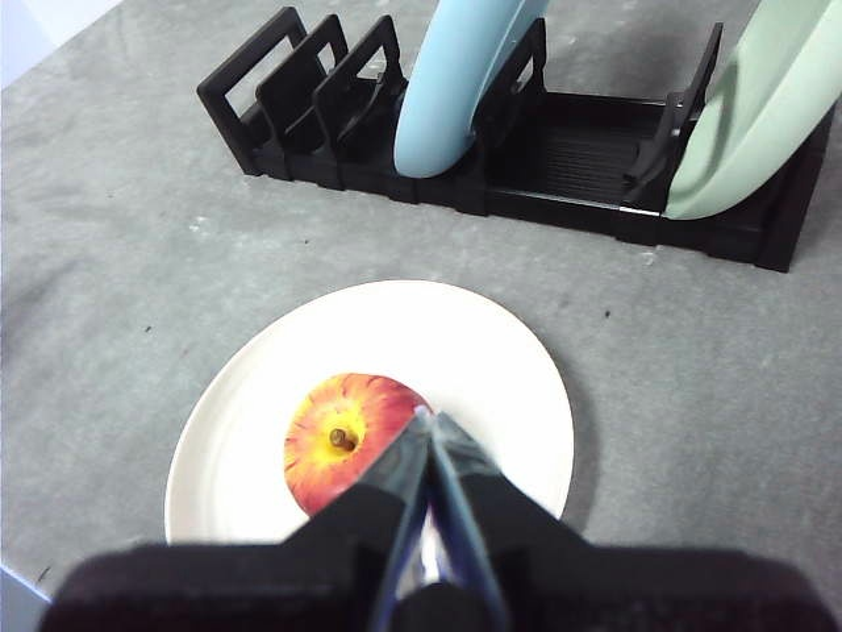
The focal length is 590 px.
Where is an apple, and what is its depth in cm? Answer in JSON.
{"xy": [355, 414], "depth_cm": 24.9}
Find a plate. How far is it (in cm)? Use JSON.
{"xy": [437, 336], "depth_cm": 33.3}
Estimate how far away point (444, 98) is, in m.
0.295
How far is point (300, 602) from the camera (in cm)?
5.3
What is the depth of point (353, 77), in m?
0.423
